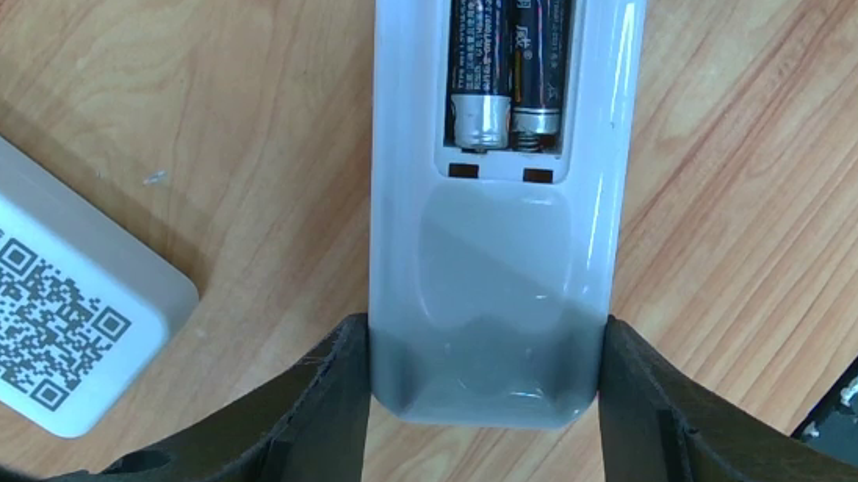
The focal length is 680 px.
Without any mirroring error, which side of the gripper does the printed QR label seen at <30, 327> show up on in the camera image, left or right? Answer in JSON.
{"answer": "left"}
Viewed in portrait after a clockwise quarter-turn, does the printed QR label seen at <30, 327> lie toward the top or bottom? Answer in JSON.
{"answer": "top"}
